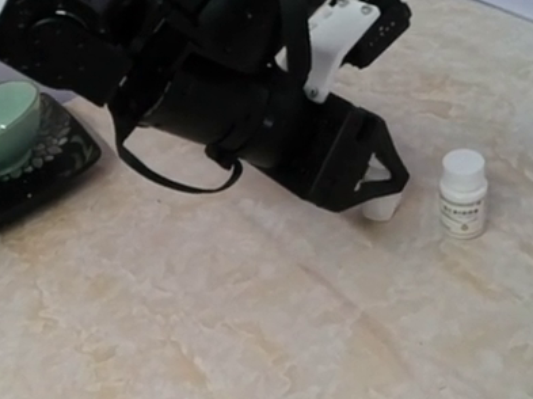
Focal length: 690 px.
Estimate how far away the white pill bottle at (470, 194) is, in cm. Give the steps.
Physical span ≈ 3.2 cm
Opposite edges: (441, 194), (487, 194)
Span in pixels = 487 - 441 = 46 px
Depth = focal length · physical span / span in pixels = 690 · 3.2 / 46 = 48.0 cm
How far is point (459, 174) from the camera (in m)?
0.441
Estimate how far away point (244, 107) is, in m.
0.387
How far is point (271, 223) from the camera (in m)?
0.542
